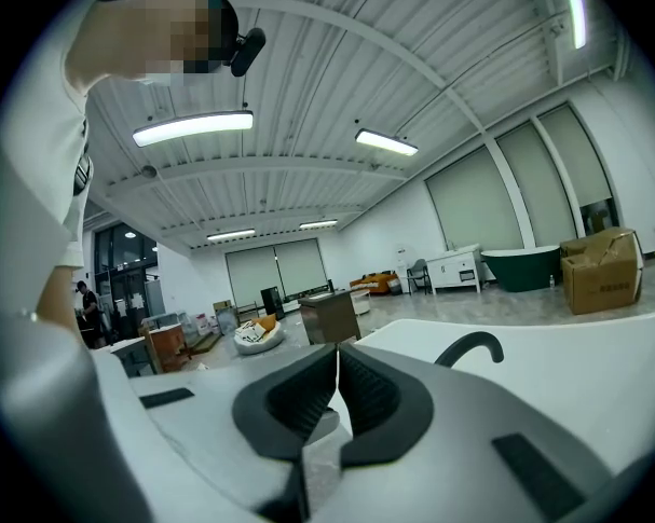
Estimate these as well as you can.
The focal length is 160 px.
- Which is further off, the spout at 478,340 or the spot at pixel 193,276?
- The spot at pixel 193,276
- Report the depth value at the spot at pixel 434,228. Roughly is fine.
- Approx. 11 ft
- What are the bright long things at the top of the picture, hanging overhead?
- They are ceiling lights that are switched on.
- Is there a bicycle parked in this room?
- No, there isn't one in view.
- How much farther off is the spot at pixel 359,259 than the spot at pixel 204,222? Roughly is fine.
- Approx. 9 ft
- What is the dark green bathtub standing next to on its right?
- It is next to a brown cardboard box.
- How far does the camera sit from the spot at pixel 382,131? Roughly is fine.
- Approx. 7 ft
